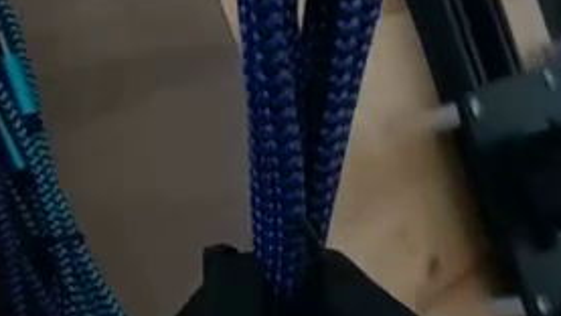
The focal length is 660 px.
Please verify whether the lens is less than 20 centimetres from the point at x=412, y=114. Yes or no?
No
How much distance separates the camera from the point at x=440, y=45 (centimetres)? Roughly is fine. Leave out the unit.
38
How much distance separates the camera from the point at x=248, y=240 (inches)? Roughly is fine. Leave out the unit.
10
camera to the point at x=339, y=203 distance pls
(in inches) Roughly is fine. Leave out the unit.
12
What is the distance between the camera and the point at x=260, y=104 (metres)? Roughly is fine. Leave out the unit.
0.09
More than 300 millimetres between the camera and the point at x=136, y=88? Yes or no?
No
